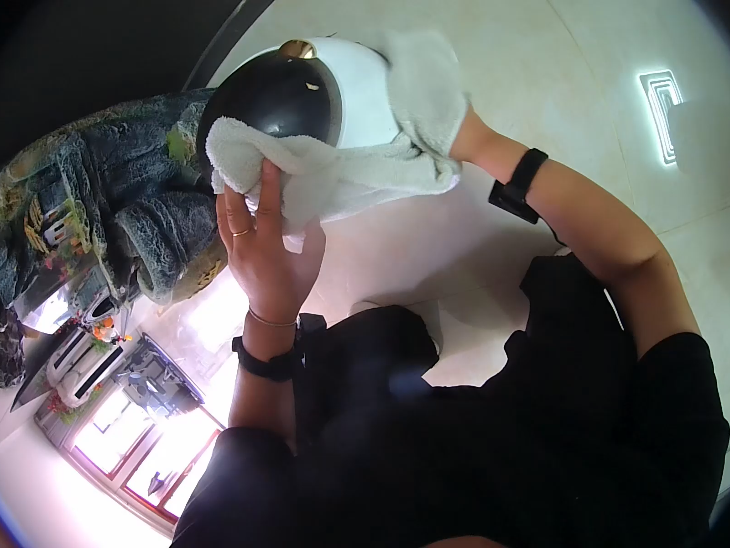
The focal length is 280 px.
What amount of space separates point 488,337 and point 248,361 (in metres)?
0.597

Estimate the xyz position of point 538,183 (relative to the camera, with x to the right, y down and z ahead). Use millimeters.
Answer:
(164, -86, 219)

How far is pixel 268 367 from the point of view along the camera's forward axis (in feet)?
0.921

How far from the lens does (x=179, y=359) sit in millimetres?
3378

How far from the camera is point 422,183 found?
278 millimetres

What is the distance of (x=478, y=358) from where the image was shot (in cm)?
71.7

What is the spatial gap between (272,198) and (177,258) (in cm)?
24.0

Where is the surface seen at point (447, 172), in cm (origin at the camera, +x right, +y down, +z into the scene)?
(9.9, -12.2, 31.2)

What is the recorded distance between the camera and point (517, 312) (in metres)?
0.575

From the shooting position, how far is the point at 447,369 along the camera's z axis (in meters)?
0.779

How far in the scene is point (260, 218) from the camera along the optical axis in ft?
0.716

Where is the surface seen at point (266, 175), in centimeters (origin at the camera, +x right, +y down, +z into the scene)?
(-7.9, -7.9, 20.7)

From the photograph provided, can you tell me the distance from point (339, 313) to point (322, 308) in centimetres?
5.9

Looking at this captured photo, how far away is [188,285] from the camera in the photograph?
1.632 ft

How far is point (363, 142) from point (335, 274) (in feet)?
1.778

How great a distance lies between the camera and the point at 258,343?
0.880 ft
